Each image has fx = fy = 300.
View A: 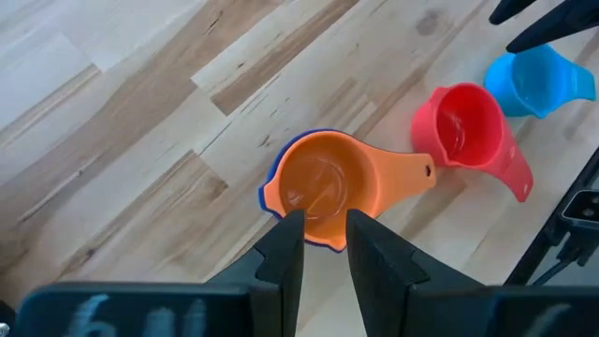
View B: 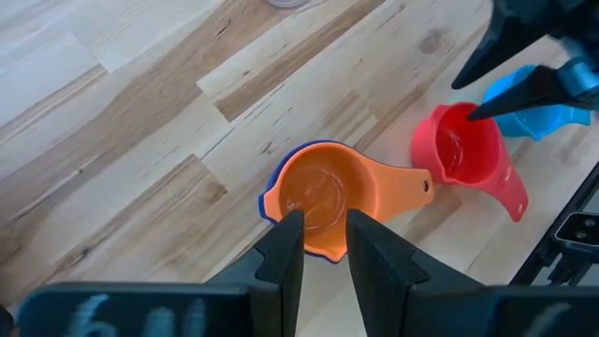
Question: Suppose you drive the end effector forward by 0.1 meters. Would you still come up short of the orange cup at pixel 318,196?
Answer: yes

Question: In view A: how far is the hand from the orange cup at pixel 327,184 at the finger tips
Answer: about 0.155 meters

